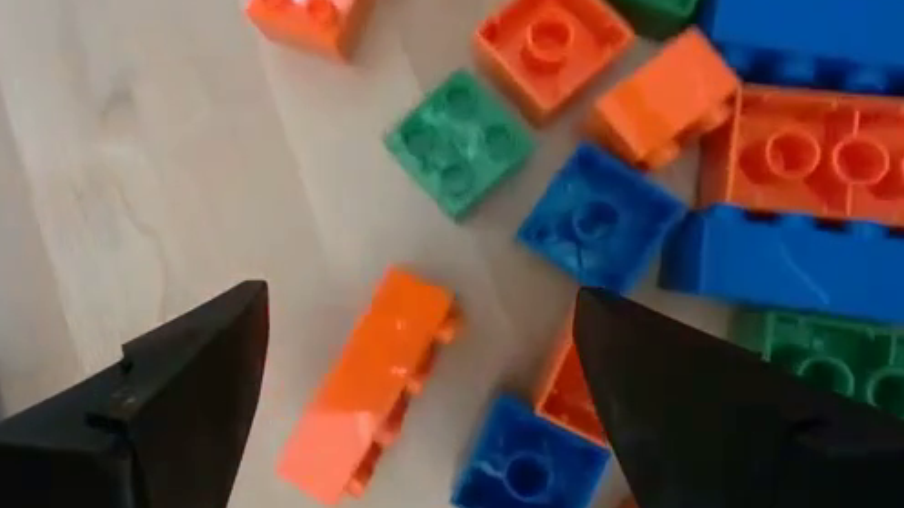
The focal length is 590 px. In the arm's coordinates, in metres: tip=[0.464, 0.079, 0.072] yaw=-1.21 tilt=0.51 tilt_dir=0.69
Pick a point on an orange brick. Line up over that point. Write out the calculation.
Orange brick: pixel (369, 383)
Spot straight below the gripper: (446, 307)
Gap right in the image ≈ -0.020 m
Gap up in the image ≈ -0.020 m
Image right, in the arm's axes = (cos(yaw), sin(yaw)) = (cos(-1.21), sin(-1.21)) = (0.353, -0.936)
Image up, in the arm's axes = (-sin(yaw), cos(yaw)) = (0.936, 0.353)
Move = gap right · image right + gap up · image up = -0.020 · (0.353, -0.936) + (-0.020) · (0.936, 0.353) = (-0.026, 0.012) m
New position = tip + move = (0.464, 0.079) + (-0.026, 0.012) = (0.438, 0.091) m
Length of the move = √((-0.026)² + 0.012²) = 0.029 m
Lined up already (within 0.02 m)? 0.029 ≥ 0.02, so no
